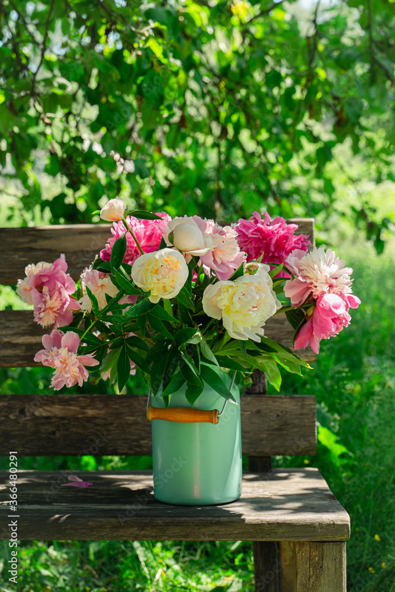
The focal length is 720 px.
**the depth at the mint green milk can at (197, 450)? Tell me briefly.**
46.9 inches from the camera.

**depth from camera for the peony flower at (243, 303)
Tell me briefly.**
About 40.8 inches.

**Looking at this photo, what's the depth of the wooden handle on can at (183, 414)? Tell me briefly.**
Maybe 45.9 inches.

